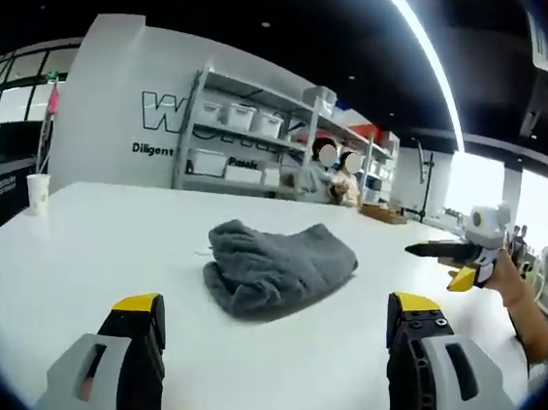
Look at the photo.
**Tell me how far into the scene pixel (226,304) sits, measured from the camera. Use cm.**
I'd say 20.6 cm.

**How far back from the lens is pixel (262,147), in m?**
Close to 2.906 m.

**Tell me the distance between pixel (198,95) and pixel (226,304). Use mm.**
1974 mm or so.

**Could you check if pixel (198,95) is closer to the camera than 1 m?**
No.

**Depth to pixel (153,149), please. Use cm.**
The depth is 209.0 cm.

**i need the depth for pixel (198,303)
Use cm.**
20.2 cm.

